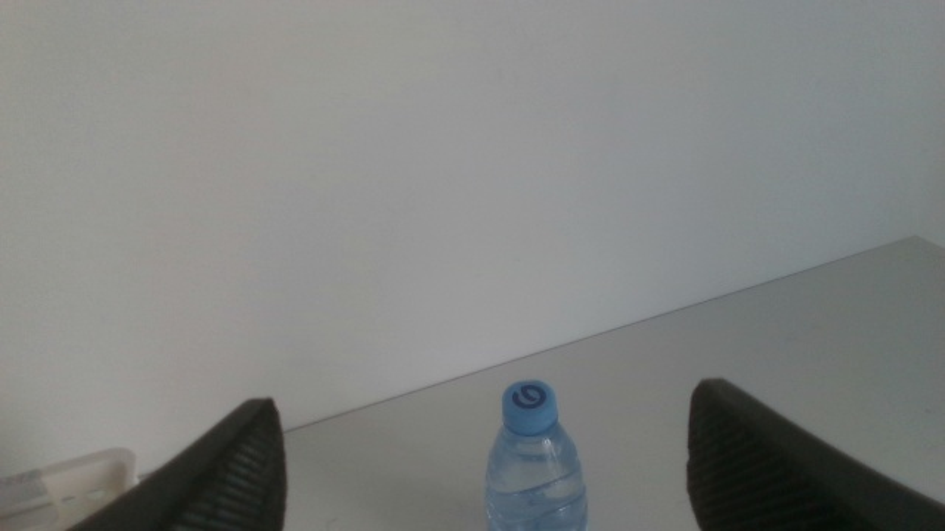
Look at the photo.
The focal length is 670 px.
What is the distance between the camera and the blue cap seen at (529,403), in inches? ~15.1 in
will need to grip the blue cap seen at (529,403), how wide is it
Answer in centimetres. ~3.1 cm
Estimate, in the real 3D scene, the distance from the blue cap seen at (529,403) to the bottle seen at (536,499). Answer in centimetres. ~6.3 cm
